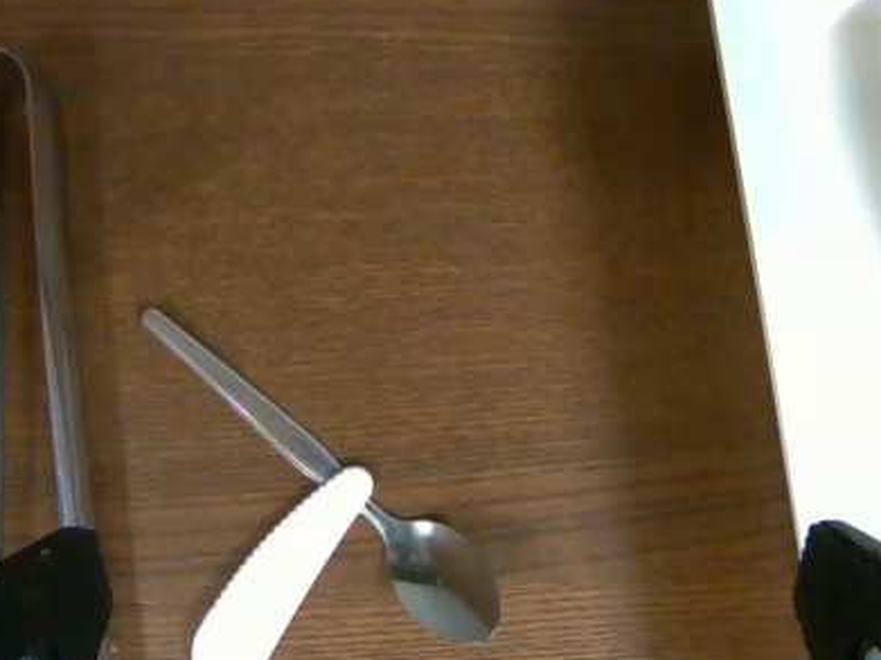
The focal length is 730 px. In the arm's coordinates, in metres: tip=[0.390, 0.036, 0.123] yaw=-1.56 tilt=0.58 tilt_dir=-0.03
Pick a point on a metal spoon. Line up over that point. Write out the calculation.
Metal spoon: at (442, 577)
Where the gripper would land: (440, 466)
Gap right in the picture ≈ 0.002 m
Gap up in the picture ≈ -0.031 m
Picture right, in the arm's axes = (cos(yaw), sin(yaw)) = (cos(-1.56), sin(-1.56)) = (0.011, -1.000)
Picture up, in the arm's axes = (-sin(yaw), cos(yaw)) = (1.000, 0.011)
Move = gap right · picture right + gap up · picture up = 0.002 · (0.011, -1.000) + (-0.031) · (1.000, 0.011) = (-0.031, -0.002) m
Goal = tip + move = (0.390, 0.036) + (-0.031, -0.002) = (0.359, 0.034) m
Length of the move = √((-0.031)² + (-0.002)²) = 0.031 m
Already lined up (within 0.02 m)? 0.031 ≥ 0.02, so no
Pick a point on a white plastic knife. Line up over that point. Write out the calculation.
White plastic knife: at (246, 620)
Where the gripper would land: (440, 466)
Gap right in the picture ≈ -0.056 m
Gap up in the picture ≈ -0.045 m
Picture right, in the arm's axes = (cos(yaw), sin(yaw)) = (cos(-1.56), sin(-1.56)) = (0.011, -1.000)
Picture up, in the arm's axes = (-sin(yaw), cos(yaw)) = (1.000, 0.011)
Move = gap right · picture right + gap up · picture up = -0.056 · (0.011, -1.000) + (-0.045) · (1.000, 0.011) = (-0.046, 0.056) m
Goal = tip + move = (0.390, 0.036) + (-0.046, 0.056) = (0.344, 0.092) m
Length of the move = √((-0.046)² + 0.056²) = 0.072 m
Already lined up (within 0.02 m)? 0.072 ≥ 0.02, so no
